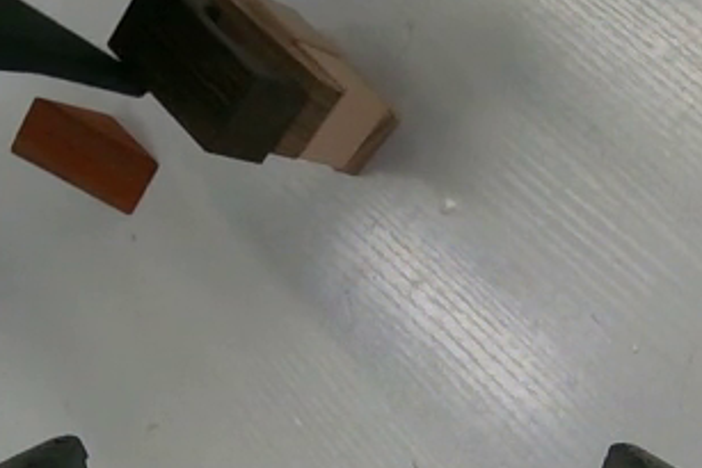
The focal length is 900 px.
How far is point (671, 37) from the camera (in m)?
0.292
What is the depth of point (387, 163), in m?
0.347
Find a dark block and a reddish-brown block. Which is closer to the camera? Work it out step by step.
Dark block: at (229, 97), depth ≈ 27.4 cm
Reddish-brown block: at (83, 147), depth ≈ 39.7 cm
Depths: 27.4 < 39.7
Answer: dark block
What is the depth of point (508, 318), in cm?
32.4
